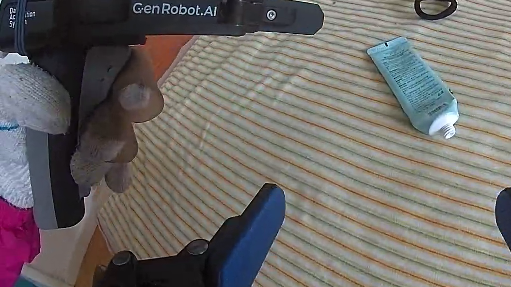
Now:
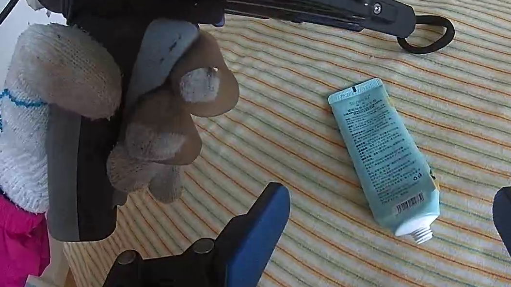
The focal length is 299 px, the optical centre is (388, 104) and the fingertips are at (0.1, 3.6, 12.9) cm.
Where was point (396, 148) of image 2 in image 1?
[423, 77]
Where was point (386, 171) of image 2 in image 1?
[417, 92]
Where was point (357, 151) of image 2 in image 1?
[394, 81]
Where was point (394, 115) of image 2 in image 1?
[419, 58]
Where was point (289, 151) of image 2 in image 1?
[339, 89]
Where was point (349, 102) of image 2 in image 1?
[384, 53]
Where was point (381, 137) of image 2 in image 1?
[411, 71]
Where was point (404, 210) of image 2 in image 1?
[434, 114]
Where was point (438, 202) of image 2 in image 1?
[456, 108]
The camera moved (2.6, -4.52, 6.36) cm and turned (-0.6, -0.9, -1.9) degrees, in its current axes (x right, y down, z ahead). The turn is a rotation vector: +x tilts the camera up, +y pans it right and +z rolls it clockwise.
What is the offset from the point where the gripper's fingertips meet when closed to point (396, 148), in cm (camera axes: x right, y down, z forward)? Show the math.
Match in image 1: (423, 77)
Lens distortion: small
Without the rotation = (423, 77) rotated by (0.6, 0.9, 1.9) degrees = (429, 75)
Parallax in y = 75 − 148 = -73 px
Pixels from centre = 75 − 104 = -29 px
Depth = (focal length × move down − pixels from centre × move ahead) ÷ parallax = (299 × (-4.52) − (-29) × 6.36) ÷ (-73) = (-1351.48 − (-184.44)) ÷ (-73) = -1167.04 ÷ (-73) = 16.0 cm
Right of the camera = (x − centre x) × depth ÷ focal length = (396 − 388) × 16.0 ÷ 299 = 0.4 cm
Down from the camera = (y − centre y) × depth ÷ focal length = (148 − 104) × 16.0 ÷ 299 = 2.4 cm
Offset = (right, down, depth) − fingertips = (0.4, 2.4, 16.0) − (0.1, 3.6, 12.9) = (0.3, -1.2, 3.1) cm
Between the fingers? no
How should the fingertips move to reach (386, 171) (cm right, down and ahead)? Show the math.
Match in image 1: (417, 92)
Lens distortion: small
Without the rotation = (417, 92) rotated by (0.6, 0.9, 1.9) degrees = (422, 90)
Parallax in y = 90 − 171 = -81 px
Pixels from centre = 90 − 104 = -14 px
Depth = (focal length × move down − pixels from centre × move ahead) ÷ parallax = (299 × (-4.52) − (-14) × 6.36) ÷ (-81) = (-1351.48 − (-89.04)) ÷ (-81) = -1262.44 ÷ (-81) = 15.6 cm
Right of the camera = (x − centre x) × depth ÷ focal length = (386 − 388) × 15.6 ÷ 299 = -0.1 cm
Down from the camera = (y − centre y) × depth ÷ focal length = (171 − 104) × 15.6 ÷ 299 = 3.5 cm
Offset = (right, down, depth) − fingertips = (-0.1, 3.5, 15.6) − (0.1, 3.6, 12.9) = (-0.2, -0.1, 2.7) cm
Between the fingers? no
